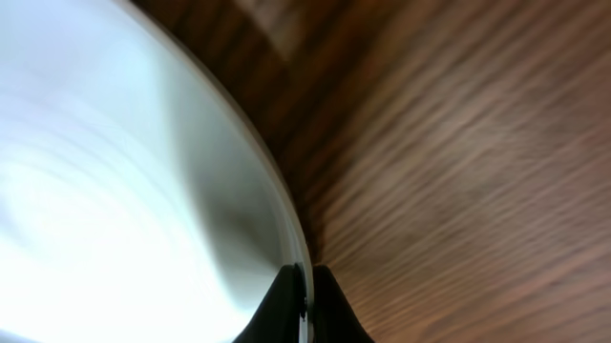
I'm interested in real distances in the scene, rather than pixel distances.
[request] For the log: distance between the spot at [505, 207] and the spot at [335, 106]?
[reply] 55 mm
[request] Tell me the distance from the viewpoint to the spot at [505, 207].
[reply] 83 mm
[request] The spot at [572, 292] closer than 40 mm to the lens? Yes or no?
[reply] no
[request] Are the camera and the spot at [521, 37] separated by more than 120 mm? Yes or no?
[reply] no
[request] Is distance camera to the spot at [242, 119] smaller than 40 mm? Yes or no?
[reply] no
